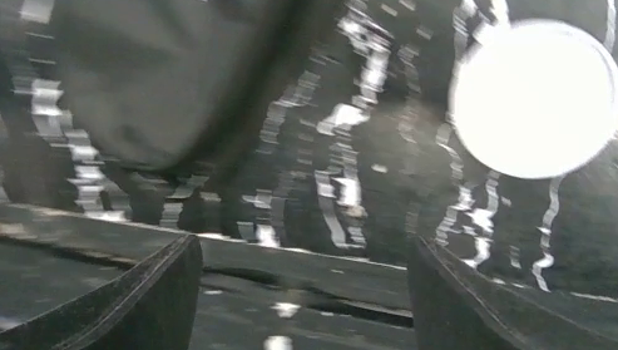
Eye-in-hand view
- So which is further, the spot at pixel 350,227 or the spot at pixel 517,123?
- The spot at pixel 350,227.
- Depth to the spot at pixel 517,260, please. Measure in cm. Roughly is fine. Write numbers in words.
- Twenty-six centimetres.
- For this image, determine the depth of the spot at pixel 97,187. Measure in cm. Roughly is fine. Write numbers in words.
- Thirty-two centimetres.
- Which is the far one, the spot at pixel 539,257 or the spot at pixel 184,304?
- The spot at pixel 539,257.
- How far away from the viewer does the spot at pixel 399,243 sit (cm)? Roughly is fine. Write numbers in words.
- Twenty-eight centimetres.
